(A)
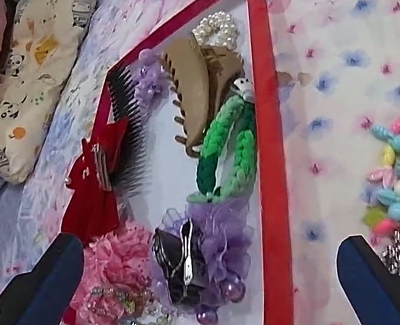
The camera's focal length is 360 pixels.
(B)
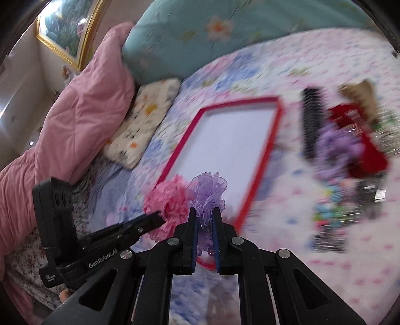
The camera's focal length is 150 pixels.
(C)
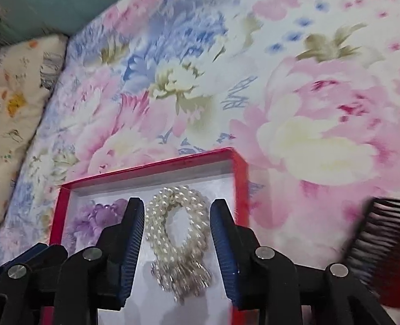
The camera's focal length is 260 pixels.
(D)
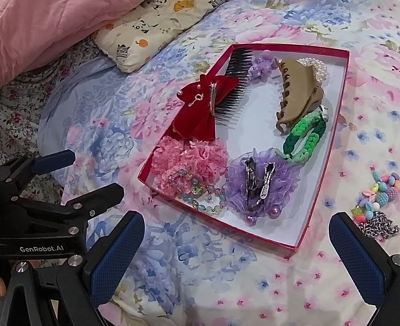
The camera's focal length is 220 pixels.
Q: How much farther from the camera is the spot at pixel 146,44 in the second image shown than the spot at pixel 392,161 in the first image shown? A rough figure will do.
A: 11 inches
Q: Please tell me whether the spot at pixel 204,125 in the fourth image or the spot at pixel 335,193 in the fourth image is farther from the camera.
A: the spot at pixel 204,125 in the fourth image
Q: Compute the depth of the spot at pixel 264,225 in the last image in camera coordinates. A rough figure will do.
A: 8 inches
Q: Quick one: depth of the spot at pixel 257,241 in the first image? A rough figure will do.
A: 8 inches
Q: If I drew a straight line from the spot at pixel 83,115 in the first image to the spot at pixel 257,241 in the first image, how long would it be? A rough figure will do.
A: 14 inches
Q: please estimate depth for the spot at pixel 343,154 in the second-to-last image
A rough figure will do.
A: 6 inches
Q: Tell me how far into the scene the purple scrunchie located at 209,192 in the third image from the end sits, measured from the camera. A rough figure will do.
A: 5 inches
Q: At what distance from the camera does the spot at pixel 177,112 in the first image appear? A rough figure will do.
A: 13 inches
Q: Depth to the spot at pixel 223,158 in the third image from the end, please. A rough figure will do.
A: 11 inches
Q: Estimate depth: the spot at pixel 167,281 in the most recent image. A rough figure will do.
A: 9 inches
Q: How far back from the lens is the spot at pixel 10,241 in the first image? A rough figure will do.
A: 21 inches
